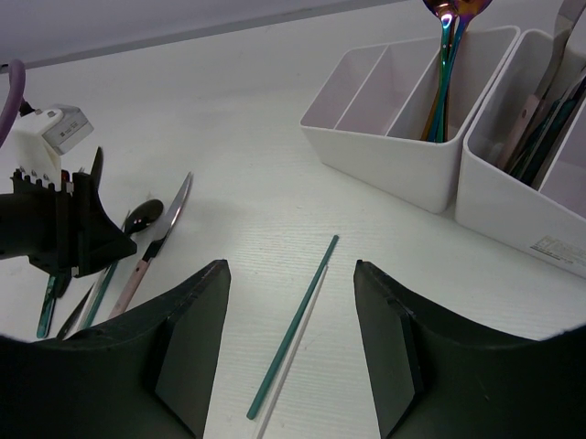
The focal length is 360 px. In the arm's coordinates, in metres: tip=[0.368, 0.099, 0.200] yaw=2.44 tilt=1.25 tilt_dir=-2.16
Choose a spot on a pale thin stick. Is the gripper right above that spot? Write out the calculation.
Pale thin stick: pixel (267, 412)
Spot straight below the gripper: (363, 317)
Gap right in the picture: about -0.092 m
Gap up in the picture: about -0.080 m
Picture right, in the arm's axes = (cos(yaw), sin(yaw)) = (cos(2.44), sin(2.44)) = (-0.764, 0.645)
Picture up, in the arm's axes = (-sin(yaw), cos(yaw)) = (-0.645, -0.764)
Move = gap right * picture right + gap up * picture up = -0.092 * (-0.764, 0.645) + (-0.080) * (-0.645, -0.764) = (0.122, 0.002) m
Target = tip + move = (0.368, 0.099) + (0.122, 0.002) = (0.490, 0.101) m
Length of the move = sqrt(0.122^2 + 0.002^2) = 0.122 m
Lined up (within 0.02 m)? 0.122 >= 0.02, so no
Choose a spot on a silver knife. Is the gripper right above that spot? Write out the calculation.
Silver knife: pixel (163, 228)
Spot straight below the gripper: (363, 317)
Gap right in the picture: about -0.228 m
Gap up in the picture: about 0.111 m
Picture right, in the arm's axes = (cos(yaw), sin(yaw)) = (cos(2.44), sin(2.44)) = (-0.764, 0.645)
Picture up, in the arm's axes = (-sin(yaw), cos(yaw)) = (-0.645, -0.764)
Move = gap right * picture right + gap up * picture up = -0.228 * (-0.764, 0.645) + 0.111 * (-0.645, -0.764) = (0.103, -0.232) m
Target = tip + move = (0.368, 0.099) + (0.103, -0.232) = (0.471, -0.133) m
Length of the move = sqrt(0.103^2 + (-0.232)^2) = 0.254 m
Lined up (within 0.02 m)? 0.254 >= 0.02, so no
